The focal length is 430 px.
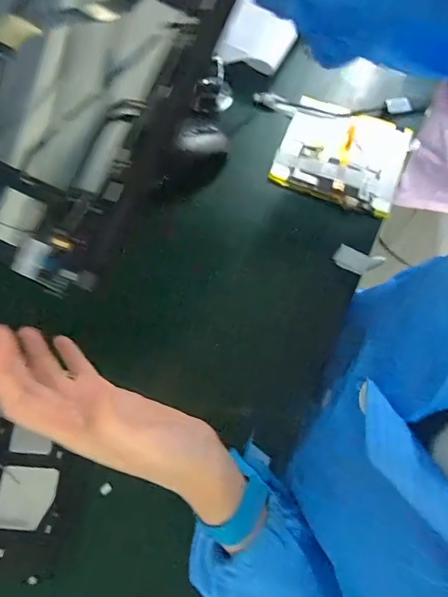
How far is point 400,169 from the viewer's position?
0.466 metres

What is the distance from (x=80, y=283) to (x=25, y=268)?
0.034 metres

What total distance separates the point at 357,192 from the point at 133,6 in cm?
27.5

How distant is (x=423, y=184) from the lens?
92.3 cm

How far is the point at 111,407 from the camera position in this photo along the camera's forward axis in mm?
264

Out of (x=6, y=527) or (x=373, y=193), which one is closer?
(x=6, y=527)

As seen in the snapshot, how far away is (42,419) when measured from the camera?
22.9 centimetres

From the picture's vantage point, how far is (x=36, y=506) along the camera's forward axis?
32.0cm

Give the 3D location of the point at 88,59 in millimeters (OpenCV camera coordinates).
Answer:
(-91, -160, 290)

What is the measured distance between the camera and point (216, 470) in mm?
254

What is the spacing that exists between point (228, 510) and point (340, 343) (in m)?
0.189

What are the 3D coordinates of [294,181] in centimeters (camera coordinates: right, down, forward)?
(7.5, -12.5, 45.9)

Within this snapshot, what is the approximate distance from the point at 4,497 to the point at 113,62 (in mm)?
316

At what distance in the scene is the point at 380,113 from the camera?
0.498 m

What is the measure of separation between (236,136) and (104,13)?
234 millimetres

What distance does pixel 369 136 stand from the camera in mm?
482

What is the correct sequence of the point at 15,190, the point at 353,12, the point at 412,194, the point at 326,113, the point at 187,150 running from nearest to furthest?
the point at 15,190
the point at 353,12
the point at 187,150
the point at 326,113
the point at 412,194

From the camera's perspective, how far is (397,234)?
1.170 metres

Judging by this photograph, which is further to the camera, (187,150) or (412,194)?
(412,194)

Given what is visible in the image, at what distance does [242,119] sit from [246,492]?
39.4 cm

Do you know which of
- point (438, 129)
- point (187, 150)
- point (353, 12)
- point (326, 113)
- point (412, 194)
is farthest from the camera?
point (412, 194)

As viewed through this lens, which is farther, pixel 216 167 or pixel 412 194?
pixel 412 194

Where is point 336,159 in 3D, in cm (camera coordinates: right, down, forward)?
(12.2, -15.1, 47.2)
